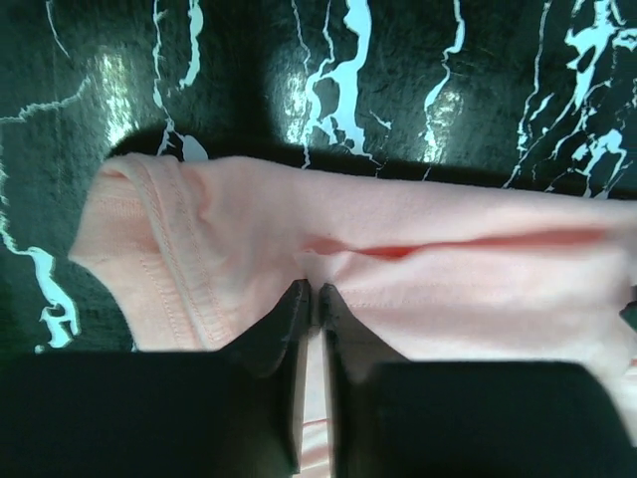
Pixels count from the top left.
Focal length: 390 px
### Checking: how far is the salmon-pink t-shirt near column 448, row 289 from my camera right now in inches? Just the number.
6.9

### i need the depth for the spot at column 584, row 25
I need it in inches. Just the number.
5.7

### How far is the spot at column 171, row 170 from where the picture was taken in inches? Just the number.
4.6

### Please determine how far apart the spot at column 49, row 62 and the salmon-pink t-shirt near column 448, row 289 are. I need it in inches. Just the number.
6.7

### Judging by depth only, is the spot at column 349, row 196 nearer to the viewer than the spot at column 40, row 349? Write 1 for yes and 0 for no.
1

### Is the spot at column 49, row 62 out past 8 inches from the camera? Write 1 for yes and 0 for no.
0

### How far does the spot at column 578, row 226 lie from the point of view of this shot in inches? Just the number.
7.0

